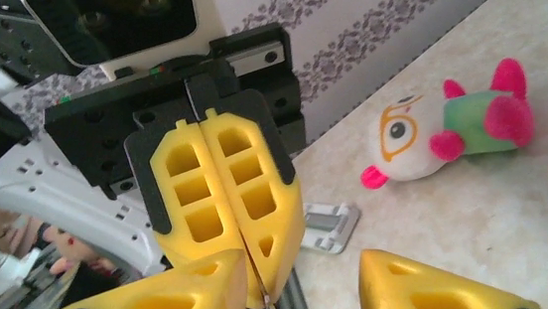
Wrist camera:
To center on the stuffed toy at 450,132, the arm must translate right.
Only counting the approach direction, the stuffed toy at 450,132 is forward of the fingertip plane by 31.0 centimetres.
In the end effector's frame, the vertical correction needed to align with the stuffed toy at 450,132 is 12.4 centimetres down.
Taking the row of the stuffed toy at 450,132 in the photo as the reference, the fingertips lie below it.
